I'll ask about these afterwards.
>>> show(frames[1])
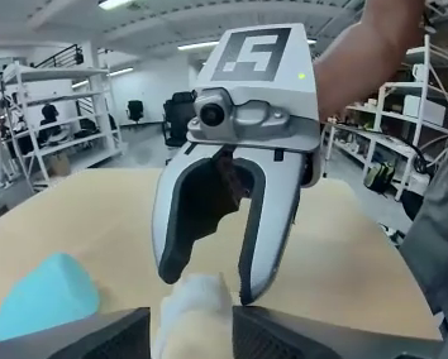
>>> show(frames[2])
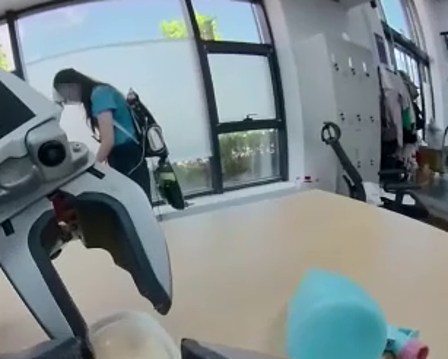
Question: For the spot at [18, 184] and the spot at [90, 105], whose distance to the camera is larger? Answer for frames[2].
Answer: spot at [90, 105]

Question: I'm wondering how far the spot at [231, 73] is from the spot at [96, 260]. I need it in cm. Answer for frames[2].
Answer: 246.1

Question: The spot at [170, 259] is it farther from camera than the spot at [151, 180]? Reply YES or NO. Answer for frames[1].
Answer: NO

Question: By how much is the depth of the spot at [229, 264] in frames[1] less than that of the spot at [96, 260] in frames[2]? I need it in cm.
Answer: 10.3

